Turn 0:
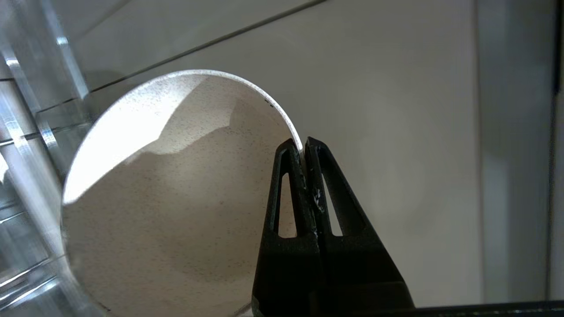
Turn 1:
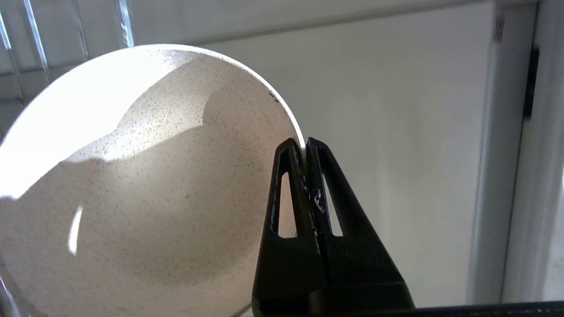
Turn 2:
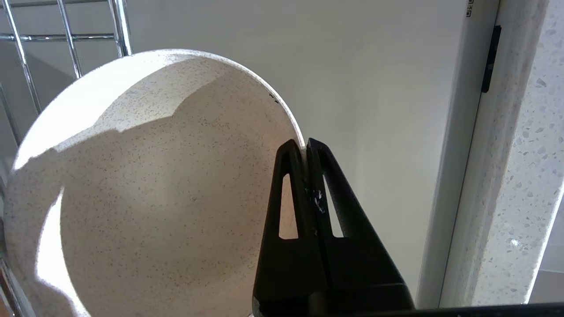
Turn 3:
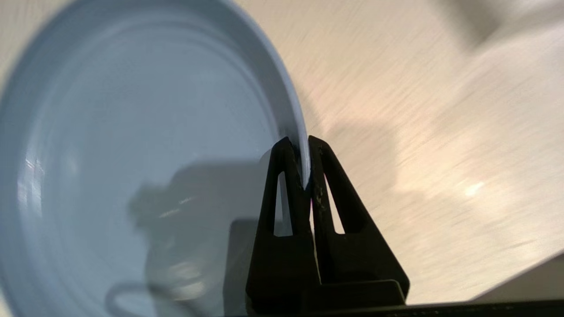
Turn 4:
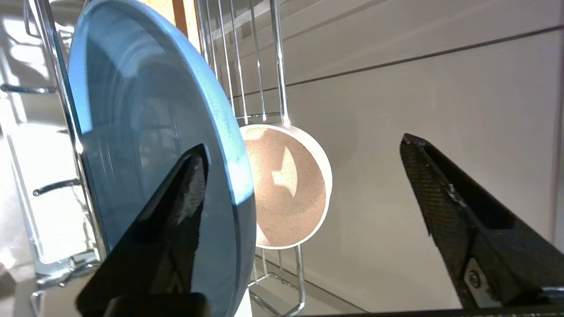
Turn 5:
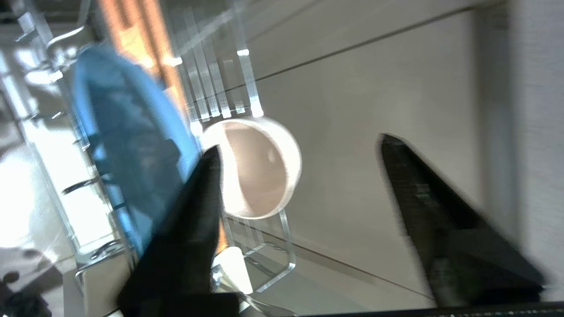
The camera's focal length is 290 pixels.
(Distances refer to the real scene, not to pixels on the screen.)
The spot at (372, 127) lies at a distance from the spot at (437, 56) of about 105 mm.
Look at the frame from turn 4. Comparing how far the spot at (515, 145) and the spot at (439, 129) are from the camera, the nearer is the spot at (515, 145).
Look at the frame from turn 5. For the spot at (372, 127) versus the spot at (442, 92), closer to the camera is the spot at (442, 92).
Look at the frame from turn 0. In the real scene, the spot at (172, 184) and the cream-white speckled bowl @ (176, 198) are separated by 9 mm, point to point.
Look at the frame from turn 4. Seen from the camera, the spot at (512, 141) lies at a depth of 245 mm.
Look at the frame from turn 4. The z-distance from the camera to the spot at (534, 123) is 233 mm.
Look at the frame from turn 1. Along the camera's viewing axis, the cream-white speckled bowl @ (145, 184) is 181 mm out.
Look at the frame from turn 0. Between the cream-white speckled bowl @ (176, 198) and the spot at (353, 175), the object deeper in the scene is the spot at (353, 175).
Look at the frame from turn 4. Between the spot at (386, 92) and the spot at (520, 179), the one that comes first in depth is the spot at (520, 179).
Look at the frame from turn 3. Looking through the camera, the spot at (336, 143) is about 212 mm away.
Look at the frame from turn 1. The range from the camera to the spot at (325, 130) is 239 mm.
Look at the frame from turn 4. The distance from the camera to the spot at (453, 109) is 273 mm.
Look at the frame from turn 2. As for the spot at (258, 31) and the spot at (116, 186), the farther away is the spot at (258, 31).
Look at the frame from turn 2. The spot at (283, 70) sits 244 mm from the camera.
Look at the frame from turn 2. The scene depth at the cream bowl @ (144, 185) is 183 mm.
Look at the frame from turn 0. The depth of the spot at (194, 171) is 180 mm.
